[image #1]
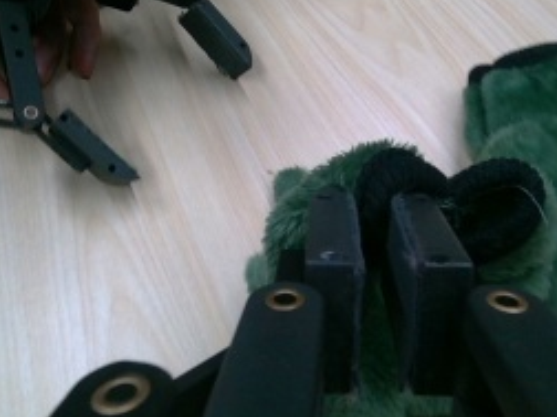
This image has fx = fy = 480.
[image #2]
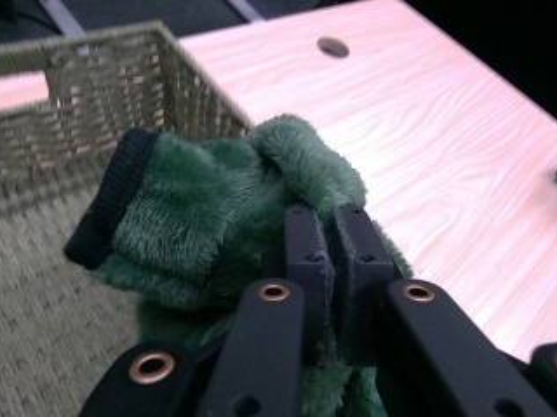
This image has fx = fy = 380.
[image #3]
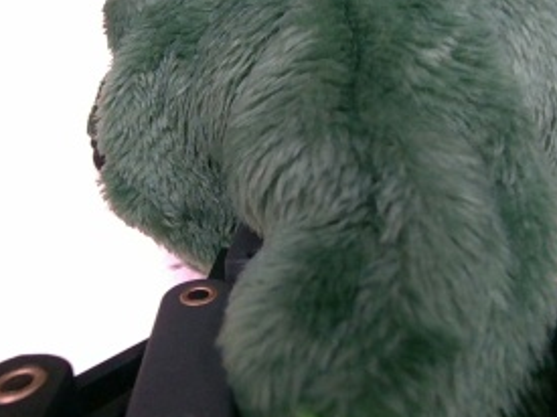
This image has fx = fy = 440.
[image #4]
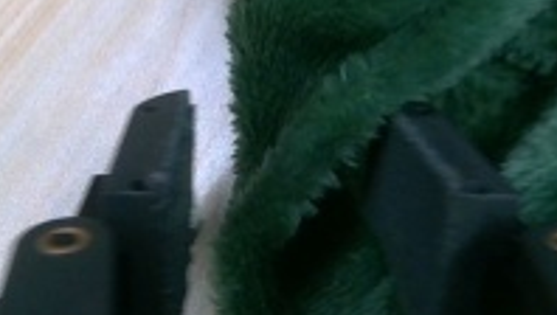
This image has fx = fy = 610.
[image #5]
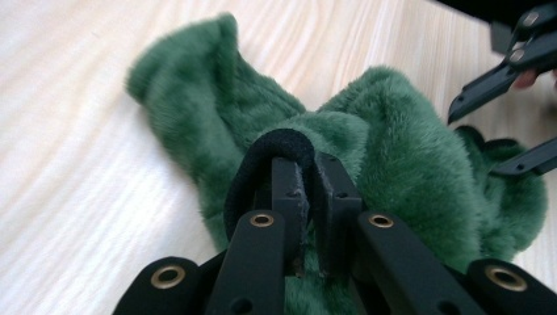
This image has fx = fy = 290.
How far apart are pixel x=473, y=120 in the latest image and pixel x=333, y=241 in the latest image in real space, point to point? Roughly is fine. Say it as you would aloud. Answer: Twenty-one centimetres
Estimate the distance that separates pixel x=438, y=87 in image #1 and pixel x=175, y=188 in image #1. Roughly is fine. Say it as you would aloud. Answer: Fourteen centimetres
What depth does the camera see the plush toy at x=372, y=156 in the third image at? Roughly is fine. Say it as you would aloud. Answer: Seven centimetres
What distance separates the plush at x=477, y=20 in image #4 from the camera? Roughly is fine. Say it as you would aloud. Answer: Nine centimetres
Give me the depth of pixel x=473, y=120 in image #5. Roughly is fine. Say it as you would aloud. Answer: Twenty-three centimetres
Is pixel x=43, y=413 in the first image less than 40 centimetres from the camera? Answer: Yes
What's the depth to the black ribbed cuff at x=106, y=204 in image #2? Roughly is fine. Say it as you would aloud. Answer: Thirteen centimetres
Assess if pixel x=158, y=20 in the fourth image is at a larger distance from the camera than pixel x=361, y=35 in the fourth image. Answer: Yes
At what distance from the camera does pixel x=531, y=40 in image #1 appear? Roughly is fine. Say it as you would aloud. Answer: Twenty-six centimetres
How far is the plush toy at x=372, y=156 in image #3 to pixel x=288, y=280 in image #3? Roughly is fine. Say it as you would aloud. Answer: Two centimetres
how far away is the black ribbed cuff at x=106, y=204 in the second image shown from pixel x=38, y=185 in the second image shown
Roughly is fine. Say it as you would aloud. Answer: Twenty-four centimetres
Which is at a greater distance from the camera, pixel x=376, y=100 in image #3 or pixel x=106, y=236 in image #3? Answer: Pixel x=106, y=236 in image #3
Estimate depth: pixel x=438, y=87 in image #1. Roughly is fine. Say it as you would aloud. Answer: Twenty-four centimetres
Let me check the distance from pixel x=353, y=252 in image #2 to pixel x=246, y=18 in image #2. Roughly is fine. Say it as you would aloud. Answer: One hundred ninety centimetres
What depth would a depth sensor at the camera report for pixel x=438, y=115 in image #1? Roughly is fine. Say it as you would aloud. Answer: Twenty-three centimetres
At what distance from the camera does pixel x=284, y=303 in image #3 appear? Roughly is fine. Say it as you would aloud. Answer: Six centimetres
